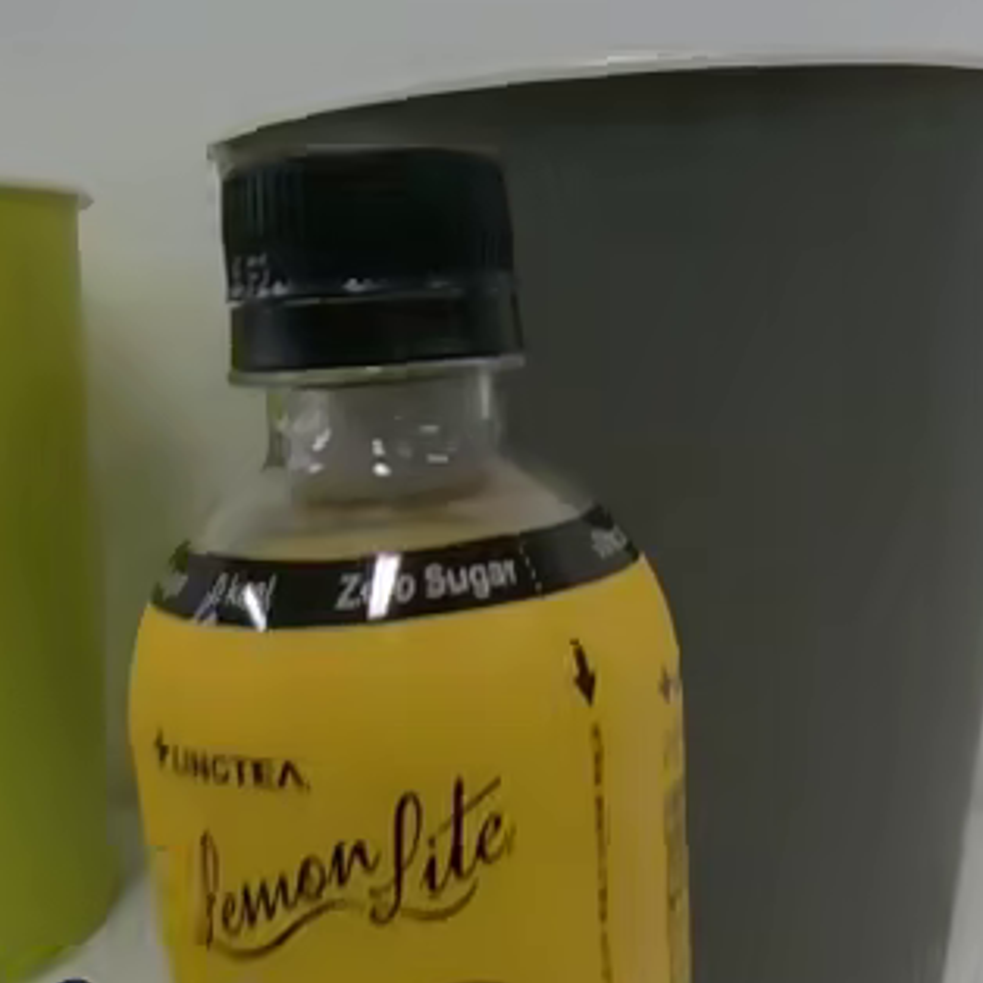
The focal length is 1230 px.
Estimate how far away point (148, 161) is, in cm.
41.9
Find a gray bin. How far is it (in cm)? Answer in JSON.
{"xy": [809, 364], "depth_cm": 23.1}
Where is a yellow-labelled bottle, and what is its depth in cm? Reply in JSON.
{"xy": [408, 765], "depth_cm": 11.5}
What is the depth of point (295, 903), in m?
0.119
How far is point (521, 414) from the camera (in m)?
0.234
